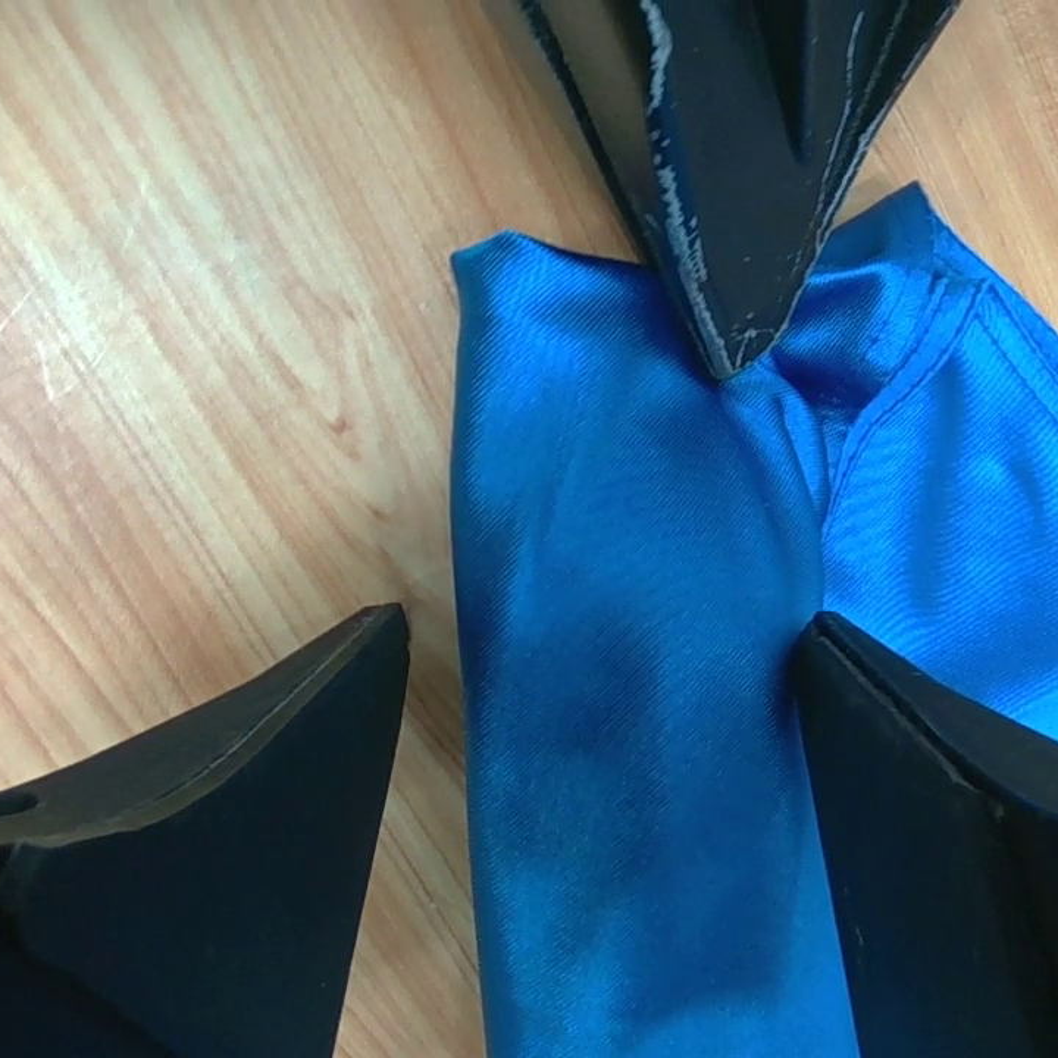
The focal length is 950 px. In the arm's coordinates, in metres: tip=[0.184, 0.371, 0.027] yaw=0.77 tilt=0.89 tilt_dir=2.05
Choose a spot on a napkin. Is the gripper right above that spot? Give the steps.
Napkin: pixel (644, 728)
Spot straight below the gripper: (595, 634)
Offset right in the picture ≈ 0.008 m
Offset up in the picture ≈ -0.015 m
Picture right, in the arm's axes = (cos(yaw), sin(yaw)) = (cos(0.77), sin(0.77)) = (0.718, 0.696)
Picture up, in the arm's axes = (-sin(yaw), cos(yaw)) = (-0.696, 0.718)
Move = offset right · picture right + offset up · picture up = 0.008 · (0.718, 0.696) + (-0.015) · (-0.696, 0.718) = (0.016, -0.005) m
New position = tip + move = (0.184, 0.371) + (0.016, -0.005) = (0.200, 0.366) m
Distance to move = √(0.016² + (-0.005)²) = 0.017 m
Lined up (within 0.02 m)? 0.017 < 0.02, so yes
